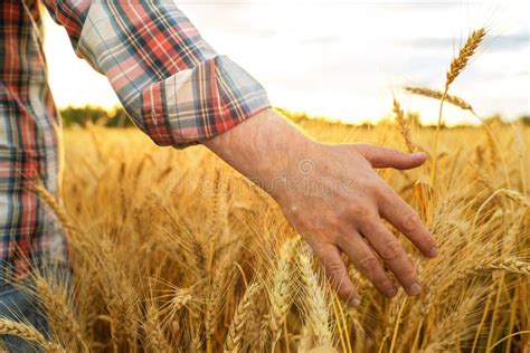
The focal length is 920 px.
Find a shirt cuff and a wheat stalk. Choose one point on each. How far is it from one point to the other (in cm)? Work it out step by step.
Shirt cuff: at (200, 103), depth ≈ 97.6 cm
Wheat stalk: at (451, 78), depth ≈ 107.3 cm
Gap in the image plane ≈ 28.9 cm
Depth gap = 107.3 - 97.6 = 9.7 cm
Total distance = sqrt(gap in the image plane^2 + depth gap^2) = sqrt(28.9^2 + 9.7^2) = 30.5 cm
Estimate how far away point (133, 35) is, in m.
1.01
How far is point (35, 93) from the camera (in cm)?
124.5
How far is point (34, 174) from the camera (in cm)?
120.0
